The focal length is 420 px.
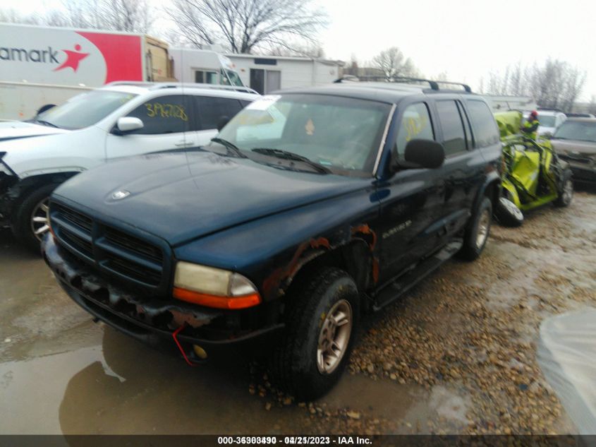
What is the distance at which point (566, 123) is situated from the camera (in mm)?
11586

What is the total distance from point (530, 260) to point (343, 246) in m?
3.99

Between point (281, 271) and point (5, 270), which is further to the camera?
point (5, 270)

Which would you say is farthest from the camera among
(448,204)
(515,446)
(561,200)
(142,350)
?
(561,200)

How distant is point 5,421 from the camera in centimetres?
237

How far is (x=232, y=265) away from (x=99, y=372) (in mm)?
1523

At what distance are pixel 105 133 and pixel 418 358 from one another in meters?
4.21

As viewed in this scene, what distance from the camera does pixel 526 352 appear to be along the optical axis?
342cm

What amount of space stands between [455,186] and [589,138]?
913 centimetres

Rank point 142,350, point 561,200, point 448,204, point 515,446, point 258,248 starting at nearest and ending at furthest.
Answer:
point 258,248 < point 515,446 < point 142,350 < point 448,204 < point 561,200

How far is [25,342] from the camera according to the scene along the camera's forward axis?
3.08 m

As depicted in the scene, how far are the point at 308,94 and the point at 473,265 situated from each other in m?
3.11

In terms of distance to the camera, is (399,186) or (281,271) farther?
(399,186)

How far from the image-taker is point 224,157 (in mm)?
3275

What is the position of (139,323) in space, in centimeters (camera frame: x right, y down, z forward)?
(-84, 53, 221)

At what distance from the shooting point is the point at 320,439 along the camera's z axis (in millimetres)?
2428

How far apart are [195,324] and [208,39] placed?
32.8m

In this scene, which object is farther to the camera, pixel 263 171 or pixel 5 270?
pixel 5 270

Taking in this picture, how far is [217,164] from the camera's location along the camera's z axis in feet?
9.95

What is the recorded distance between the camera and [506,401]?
2846 millimetres

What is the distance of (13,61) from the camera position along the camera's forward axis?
1078 centimetres

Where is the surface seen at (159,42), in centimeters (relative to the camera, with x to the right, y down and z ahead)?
(-399, -518, 1198)

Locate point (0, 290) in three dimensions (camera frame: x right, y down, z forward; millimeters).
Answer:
(-2702, 608, 3793)
